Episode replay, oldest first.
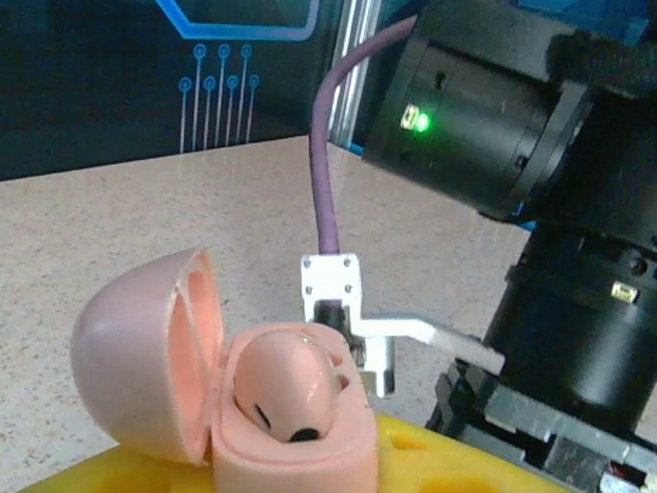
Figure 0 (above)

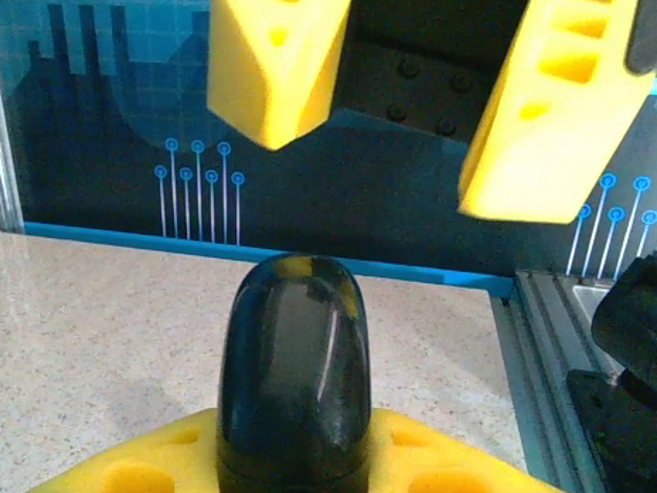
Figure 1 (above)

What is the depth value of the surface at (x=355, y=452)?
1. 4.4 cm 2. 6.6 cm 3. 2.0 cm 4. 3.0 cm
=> 2.
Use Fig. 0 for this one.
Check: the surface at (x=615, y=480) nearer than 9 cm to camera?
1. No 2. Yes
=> 1.
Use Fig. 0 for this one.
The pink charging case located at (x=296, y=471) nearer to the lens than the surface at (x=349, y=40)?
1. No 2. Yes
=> 2.
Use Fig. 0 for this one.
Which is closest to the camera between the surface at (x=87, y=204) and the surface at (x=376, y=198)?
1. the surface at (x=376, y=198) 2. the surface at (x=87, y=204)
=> 2.
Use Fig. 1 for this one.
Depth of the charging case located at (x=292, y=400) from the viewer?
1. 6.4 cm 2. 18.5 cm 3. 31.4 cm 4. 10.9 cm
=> 1.
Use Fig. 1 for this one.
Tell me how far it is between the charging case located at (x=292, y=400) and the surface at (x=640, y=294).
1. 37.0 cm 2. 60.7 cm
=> 1.
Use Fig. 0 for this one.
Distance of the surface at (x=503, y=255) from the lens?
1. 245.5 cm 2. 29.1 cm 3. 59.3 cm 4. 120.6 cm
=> 3.
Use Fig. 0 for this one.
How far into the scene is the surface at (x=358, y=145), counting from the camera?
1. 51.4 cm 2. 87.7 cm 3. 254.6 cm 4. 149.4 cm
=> 2.
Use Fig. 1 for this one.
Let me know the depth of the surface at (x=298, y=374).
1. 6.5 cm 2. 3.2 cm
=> 1.
